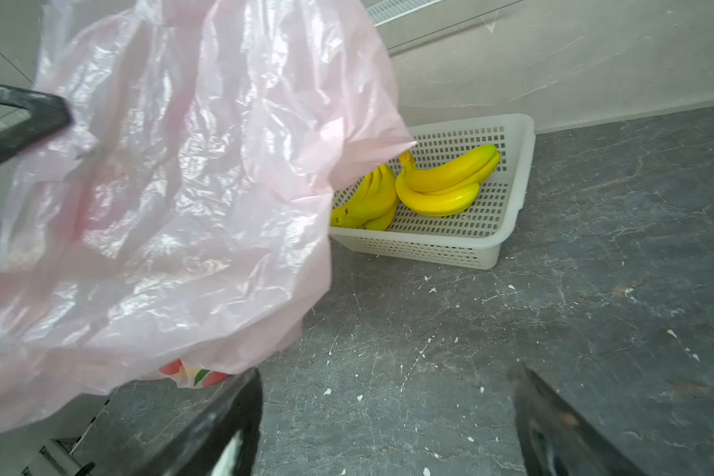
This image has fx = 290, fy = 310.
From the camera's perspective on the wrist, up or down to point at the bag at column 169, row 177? up
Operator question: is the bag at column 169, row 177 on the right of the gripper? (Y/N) N
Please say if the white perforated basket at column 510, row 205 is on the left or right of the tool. right
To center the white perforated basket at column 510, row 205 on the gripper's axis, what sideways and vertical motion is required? right: 14.0 cm, then down: 6.3 cm
